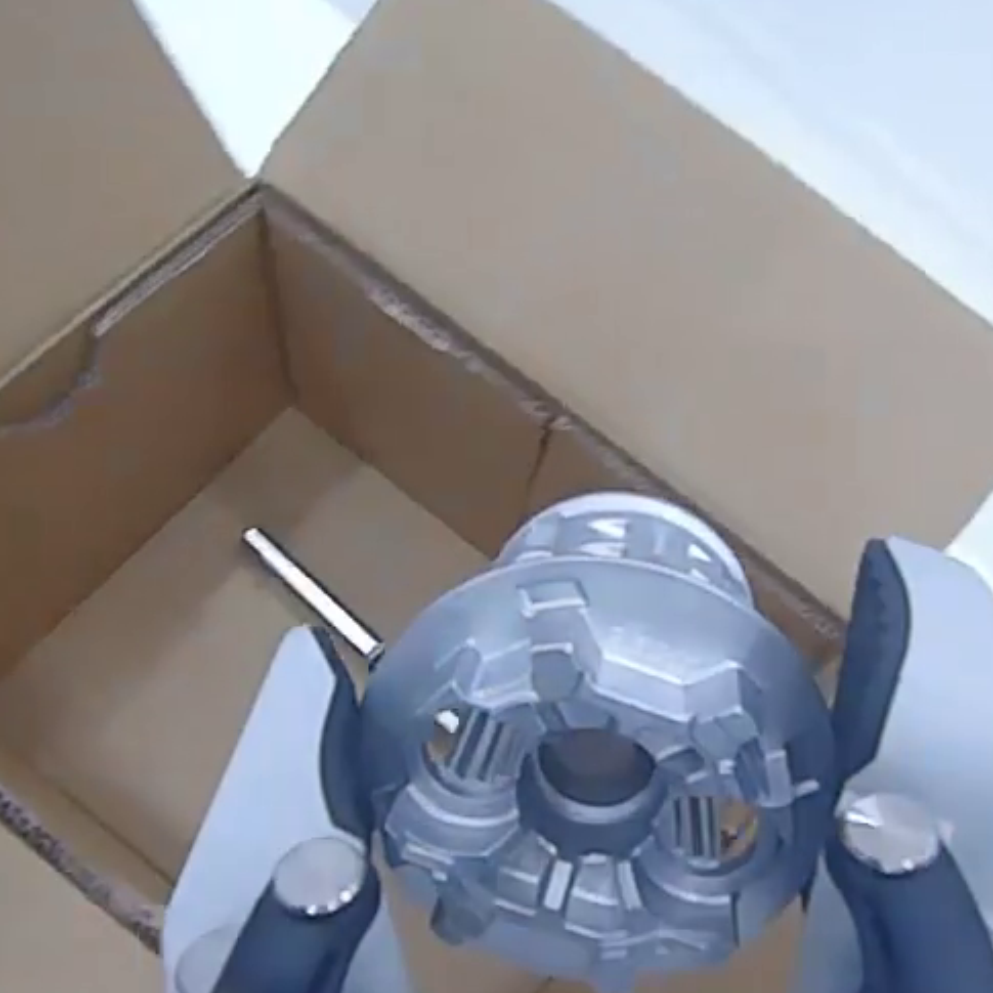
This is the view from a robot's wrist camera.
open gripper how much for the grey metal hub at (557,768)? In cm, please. 5.4 cm
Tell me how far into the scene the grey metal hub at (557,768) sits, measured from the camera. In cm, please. 12.1 cm
